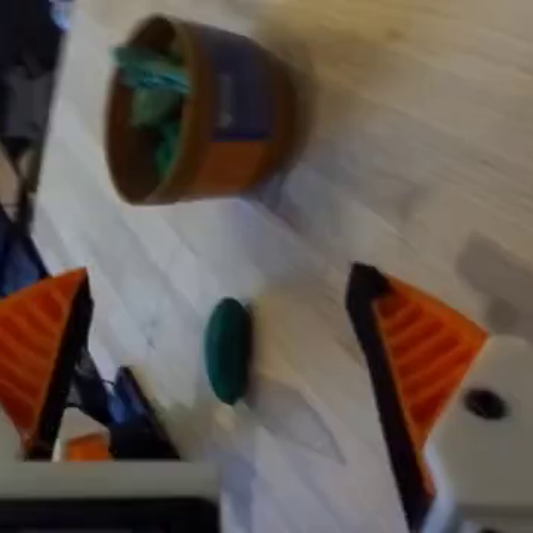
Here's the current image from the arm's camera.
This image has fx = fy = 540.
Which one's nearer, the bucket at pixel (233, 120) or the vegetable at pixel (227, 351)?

the bucket

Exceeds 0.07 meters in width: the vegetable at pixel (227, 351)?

no

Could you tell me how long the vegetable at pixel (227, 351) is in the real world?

0.087 meters

